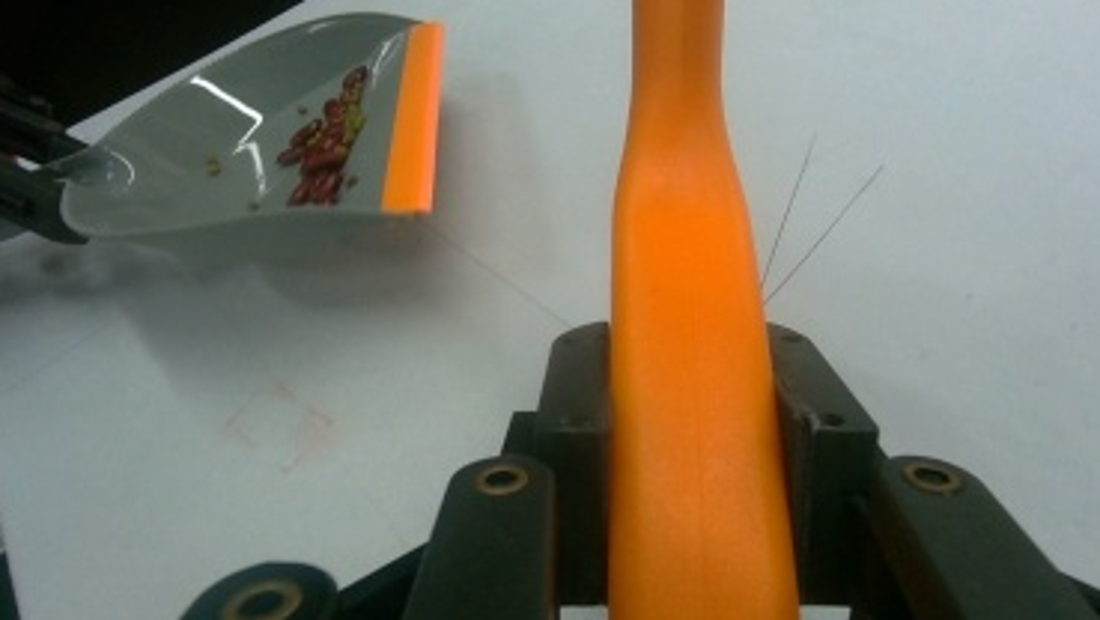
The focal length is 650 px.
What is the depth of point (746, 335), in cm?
9.0
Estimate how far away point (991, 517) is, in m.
0.064
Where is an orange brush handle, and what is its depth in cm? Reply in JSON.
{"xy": [702, 585], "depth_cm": 7.4}
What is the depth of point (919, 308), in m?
0.217
